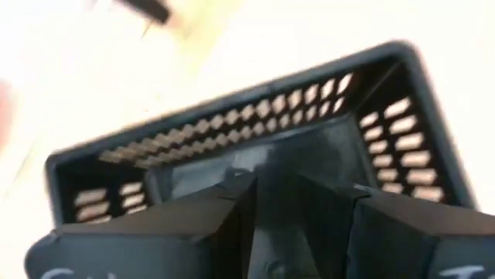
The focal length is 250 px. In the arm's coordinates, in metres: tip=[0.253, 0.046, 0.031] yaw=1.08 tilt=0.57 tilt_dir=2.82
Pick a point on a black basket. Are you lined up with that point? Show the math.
Black basket: pixel (341, 121)
Going straight down, the gripper lands at: (275, 189)
Error right in the picture ≈ 0.045 m
Error up in the picture ≈ 0.043 m
Picture right, in the arm's axes = (cos(yaw), sin(yaw)) = (cos(1.08), sin(1.08)) = (0.471, 0.882)
Picture up, in the arm's axes = (-sin(yaw), cos(yaw)) = (-0.882, 0.471)
Move = error right × picture right + error up × picture up = 0.045 × (0.471, 0.882) + 0.043 × (-0.882, 0.471) = (-0.017, 0.060) m
Target = tip + move = (0.253, 0.046) + (-0.017, 0.060) = (0.236, 0.106) m
Length of the move = √((-0.017)² + 0.060²) = 0.062 m
Lined up (within 0.02 m)? 0.062 ≥ 0.02, so no
